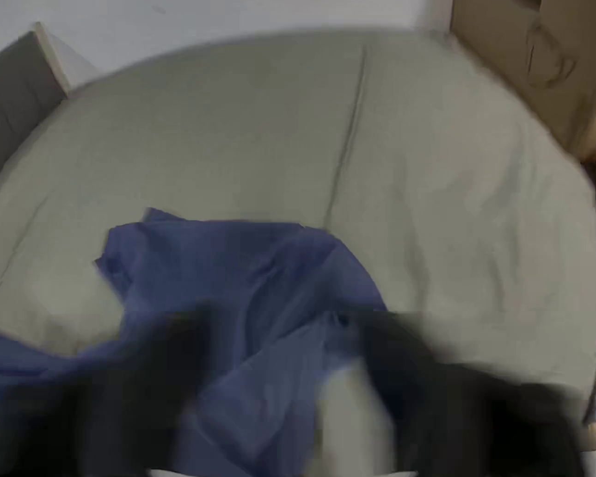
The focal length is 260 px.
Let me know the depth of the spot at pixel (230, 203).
Depth: 274 millimeters.
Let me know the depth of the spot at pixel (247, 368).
Depth: 175 millimeters.
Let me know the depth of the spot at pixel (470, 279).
Depth: 201 millimeters.
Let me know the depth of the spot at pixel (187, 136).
Depth: 352 millimeters.
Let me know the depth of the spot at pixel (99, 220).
Depth: 283 millimeters.
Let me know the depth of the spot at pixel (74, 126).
Depth: 464 millimeters.
